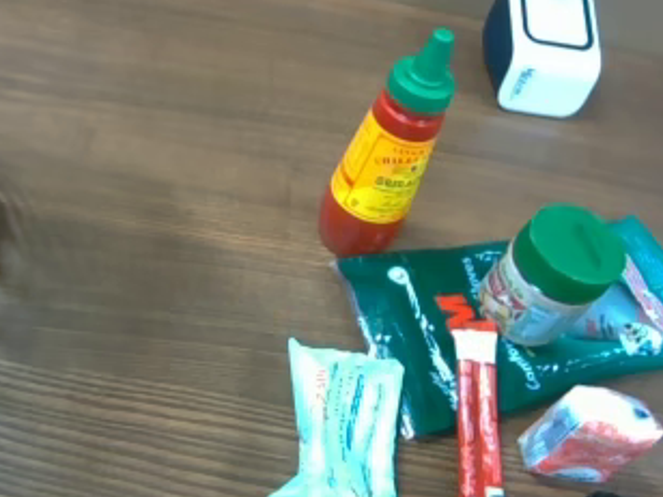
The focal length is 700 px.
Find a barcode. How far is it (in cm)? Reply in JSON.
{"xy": [494, 493], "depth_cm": 42.4}
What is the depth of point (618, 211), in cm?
61.7
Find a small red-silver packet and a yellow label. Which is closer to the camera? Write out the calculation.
Small red-silver packet: at (595, 431), depth ≈ 39.8 cm
Yellow label: at (375, 181), depth ≈ 46.8 cm
Comparison: 39.8 < 46.8
Answer: small red-silver packet
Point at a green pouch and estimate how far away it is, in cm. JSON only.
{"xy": [653, 330], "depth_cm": 51.9}
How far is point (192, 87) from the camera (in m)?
0.616
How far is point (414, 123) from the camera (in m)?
0.431
